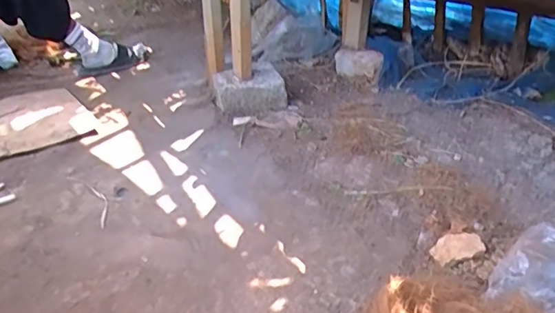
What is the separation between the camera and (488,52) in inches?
62.06

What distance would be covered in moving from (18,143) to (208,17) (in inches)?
25.36

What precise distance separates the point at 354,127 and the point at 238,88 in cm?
36.6

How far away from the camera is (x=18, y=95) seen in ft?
5.377

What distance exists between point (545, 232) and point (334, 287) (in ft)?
1.216

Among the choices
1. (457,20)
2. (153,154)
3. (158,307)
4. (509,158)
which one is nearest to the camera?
(158,307)

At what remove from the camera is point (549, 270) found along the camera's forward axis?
2.608 ft

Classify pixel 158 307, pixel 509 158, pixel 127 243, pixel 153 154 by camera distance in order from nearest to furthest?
pixel 158 307 < pixel 127 243 < pixel 509 158 < pixel 153 154

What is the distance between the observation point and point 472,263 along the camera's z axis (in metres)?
0.913

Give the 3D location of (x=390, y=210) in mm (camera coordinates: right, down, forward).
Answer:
(240, 114, 1065)

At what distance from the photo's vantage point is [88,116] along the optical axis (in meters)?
1.516

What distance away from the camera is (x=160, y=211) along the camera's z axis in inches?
44.06

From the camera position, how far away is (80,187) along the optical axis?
3.921 ft

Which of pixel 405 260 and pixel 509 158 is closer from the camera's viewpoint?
pixel 405 260

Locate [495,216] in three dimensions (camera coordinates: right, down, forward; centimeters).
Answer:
(44.0, 12.2, 101.6)

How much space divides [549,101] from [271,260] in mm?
922

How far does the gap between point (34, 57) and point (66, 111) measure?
63.0 cm

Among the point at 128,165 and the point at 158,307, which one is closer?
the point at 158,307

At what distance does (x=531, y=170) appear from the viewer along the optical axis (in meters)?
1.152

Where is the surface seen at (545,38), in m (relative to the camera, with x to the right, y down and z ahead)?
(0.747, -0.330, 1.405)

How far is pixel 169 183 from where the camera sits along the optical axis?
1.213 meters

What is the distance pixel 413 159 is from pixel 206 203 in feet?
1.655

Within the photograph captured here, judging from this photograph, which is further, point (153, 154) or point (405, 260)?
point (153, 154)
